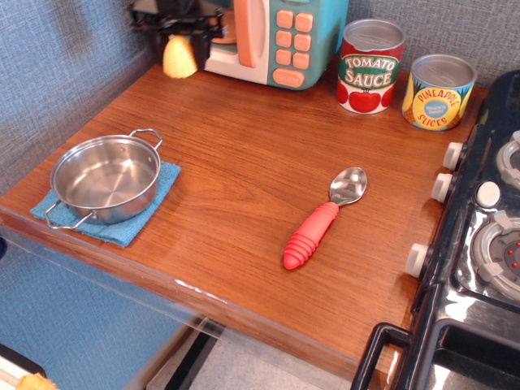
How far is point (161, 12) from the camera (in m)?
0.489
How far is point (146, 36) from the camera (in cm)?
51.3
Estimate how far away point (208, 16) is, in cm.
48.6
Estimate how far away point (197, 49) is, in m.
0.512
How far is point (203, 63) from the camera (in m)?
0.528
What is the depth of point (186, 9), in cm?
49.2
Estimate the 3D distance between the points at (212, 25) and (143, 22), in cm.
7.1
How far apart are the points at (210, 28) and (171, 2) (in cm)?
4.7
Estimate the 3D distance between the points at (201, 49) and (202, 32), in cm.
2.0
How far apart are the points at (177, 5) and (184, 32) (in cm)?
3.6
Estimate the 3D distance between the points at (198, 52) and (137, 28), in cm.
7.0
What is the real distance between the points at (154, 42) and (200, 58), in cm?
5.0
